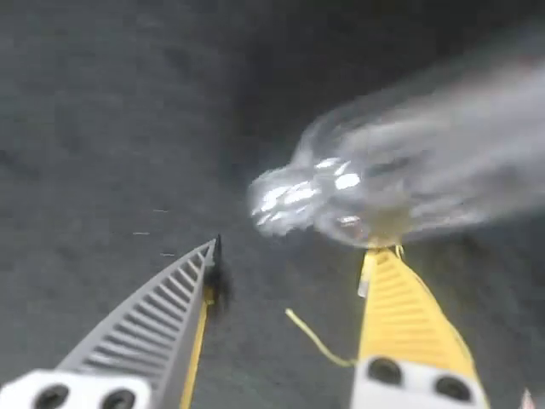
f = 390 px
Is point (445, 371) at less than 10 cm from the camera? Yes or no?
yes
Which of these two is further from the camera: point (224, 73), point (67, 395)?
Point (224, 73), it's more distant.
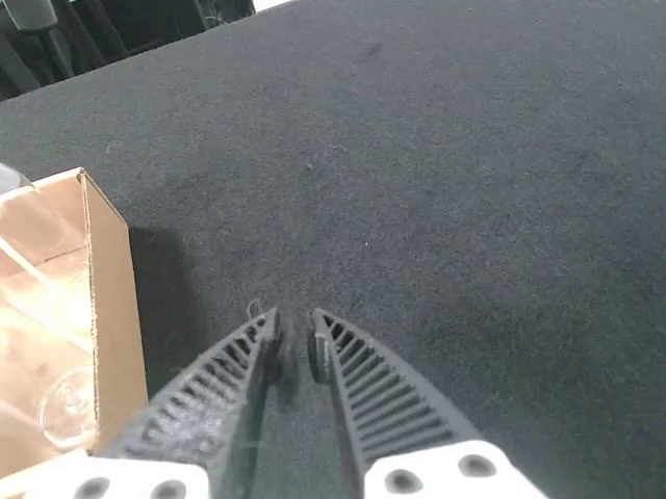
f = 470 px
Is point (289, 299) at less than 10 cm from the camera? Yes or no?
no
